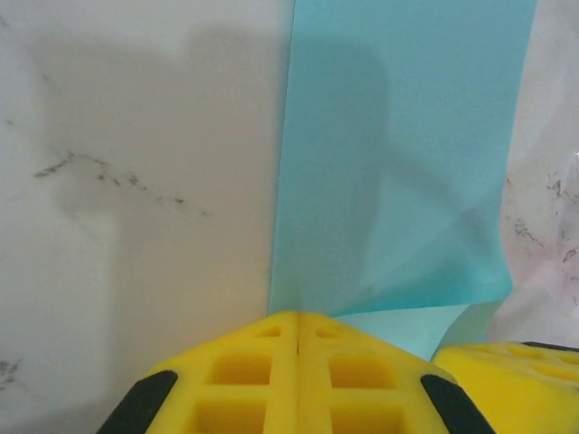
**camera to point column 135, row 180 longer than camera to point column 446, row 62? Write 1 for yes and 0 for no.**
0

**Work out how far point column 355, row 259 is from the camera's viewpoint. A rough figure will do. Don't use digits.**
Ten centimetres.

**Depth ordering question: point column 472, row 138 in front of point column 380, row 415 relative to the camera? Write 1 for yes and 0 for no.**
0

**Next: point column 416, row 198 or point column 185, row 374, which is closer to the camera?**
Point column 185, row 374.

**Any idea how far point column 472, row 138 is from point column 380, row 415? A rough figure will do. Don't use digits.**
Ten centimetres.

